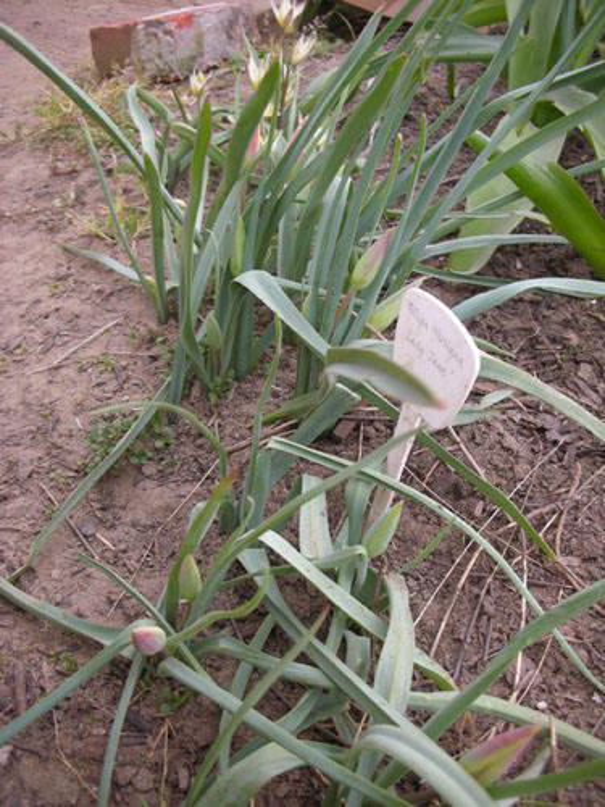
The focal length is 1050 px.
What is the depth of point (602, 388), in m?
0.80
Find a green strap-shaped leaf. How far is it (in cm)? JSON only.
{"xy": [194, 543], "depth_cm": 55.8}
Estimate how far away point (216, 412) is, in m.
0.75
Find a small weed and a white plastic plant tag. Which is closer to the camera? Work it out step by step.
Small weed: pixel (137, 449), depth ≈ 72.1 cm
White plastic plant tag: pixel (434, 367), depth ≈ 52.2 cm
Depths: 52.2 < 72.1
Closer to the camera: white plastic plant tag
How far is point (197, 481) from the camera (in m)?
0.71
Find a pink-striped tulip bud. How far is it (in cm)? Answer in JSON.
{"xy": [370, 262], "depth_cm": 61.0}
